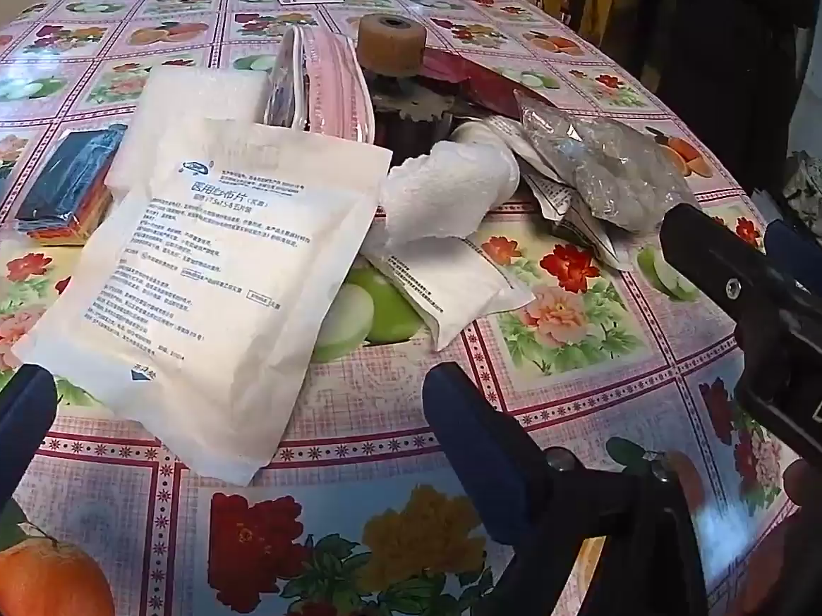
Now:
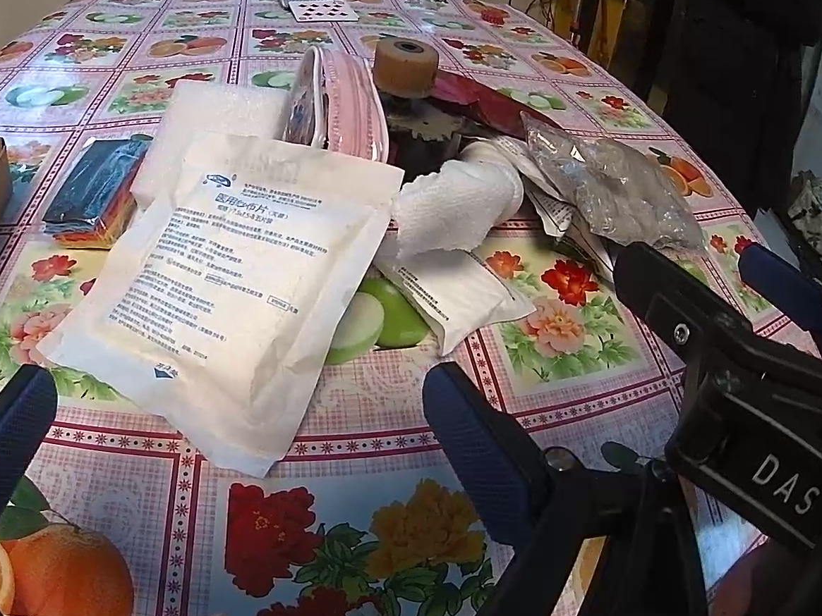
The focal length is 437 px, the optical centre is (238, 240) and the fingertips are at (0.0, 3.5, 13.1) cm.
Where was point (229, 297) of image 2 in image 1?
[207, 293]
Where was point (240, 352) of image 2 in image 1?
[220, 352]
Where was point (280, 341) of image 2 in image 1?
[262, 339]
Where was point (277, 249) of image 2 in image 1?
[257, 240]
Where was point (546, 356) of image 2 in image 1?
[547, 348]
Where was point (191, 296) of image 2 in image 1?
[167, 292]
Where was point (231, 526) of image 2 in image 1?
[214, 539]
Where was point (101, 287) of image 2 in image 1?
[76, 286]
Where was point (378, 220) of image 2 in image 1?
[365, 206]
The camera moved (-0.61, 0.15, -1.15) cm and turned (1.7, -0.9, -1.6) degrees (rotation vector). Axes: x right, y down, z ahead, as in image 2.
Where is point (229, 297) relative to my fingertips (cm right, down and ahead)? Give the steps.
Same point in image 1: (207, 293)
Lens distortion: small
With the camera's turn undone = (207, 293) rotated by (-1.7, 0.9, 1.6) degrees = (212, 305)
Parallax in x = 212 - 229 = -17 px
Pixels from centre = 212 - 238 = -26 px
Depth = (focal length × move right - pixels from centre × move ahead) / parallax = (437 × (-0.61) - (-26) × (-1.15)) / (-17) = (-266.57 - 29.9) / (-17) = -296.47 / (-17) = 17.4 cm
Right of the camera = (x - centre x) × depth / focal length = (229 - 238) × 17.4 / 437 = -0.4 cm
Down from the camera = (y - centre y) × depth / focal length = (297 - 240) × 17.4 / 437 = 2.3 cm
From the fingertips = (right, down, depth) - fingertips = (-0.4, 2.3, 17.4) - (0.0, 3.5, 13.1) = (-0.4, -1.2, 4.3) cm
Between the fingers? no
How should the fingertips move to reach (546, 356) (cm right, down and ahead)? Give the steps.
Same point in image 1: (547, 348)
Lens distortion: too large to triangulate
Depth by eye ≈ 15.8 cm
Right of the camera ≈ 14.1 cm
Down from the camera ≈ 5.3 cm
From the fingertips = (right, down, depth) - fingertips = (14.1, 5.3, 15.8) - (0.0, 3.5, 13.1) = (14.1, 1.8, 2.7) cm
Between the fingers? no
